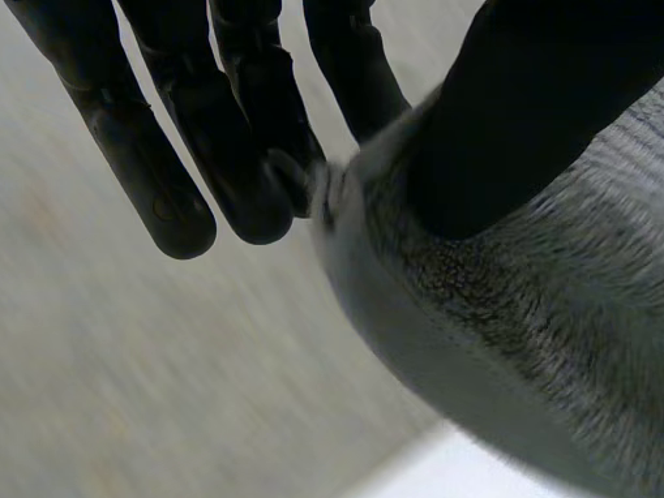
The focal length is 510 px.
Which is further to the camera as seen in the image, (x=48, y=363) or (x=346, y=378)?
(x=346, y=378)

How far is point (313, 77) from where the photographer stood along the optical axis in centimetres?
60.7

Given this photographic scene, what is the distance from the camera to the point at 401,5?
0.667 meters

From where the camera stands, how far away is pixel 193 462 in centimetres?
49.5

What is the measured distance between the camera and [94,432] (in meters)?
0.468

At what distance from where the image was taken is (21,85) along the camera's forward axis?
1.615 feet

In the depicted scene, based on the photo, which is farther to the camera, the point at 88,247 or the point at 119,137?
the point at 88,247

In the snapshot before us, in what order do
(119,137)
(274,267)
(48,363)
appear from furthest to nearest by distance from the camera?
(274,267)
(48,363)
(119,137)

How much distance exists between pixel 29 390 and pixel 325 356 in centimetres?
28.7

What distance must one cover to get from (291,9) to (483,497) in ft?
1.813

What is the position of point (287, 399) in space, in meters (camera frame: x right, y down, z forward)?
(-0.047, 0.158, 0.536)

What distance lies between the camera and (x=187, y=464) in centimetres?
49.2

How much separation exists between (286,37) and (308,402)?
16.49 inches

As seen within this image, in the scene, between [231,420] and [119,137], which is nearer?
[119,137]

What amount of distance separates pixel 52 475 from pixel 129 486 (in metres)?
0.068

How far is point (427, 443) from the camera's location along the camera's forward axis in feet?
1.838

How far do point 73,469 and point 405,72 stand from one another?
0.573 m

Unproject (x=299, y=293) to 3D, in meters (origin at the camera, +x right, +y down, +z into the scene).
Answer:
(-0.036, 0.049, 0.558)

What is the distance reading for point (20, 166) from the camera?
1.576ft

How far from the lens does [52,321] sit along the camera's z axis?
47.0 centimetres

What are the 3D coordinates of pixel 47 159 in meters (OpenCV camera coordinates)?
(-0.278, -0.087, 0.490)

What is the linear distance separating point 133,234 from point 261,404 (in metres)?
0.217

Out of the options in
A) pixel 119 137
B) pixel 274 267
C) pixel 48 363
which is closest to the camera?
pixel 119 137
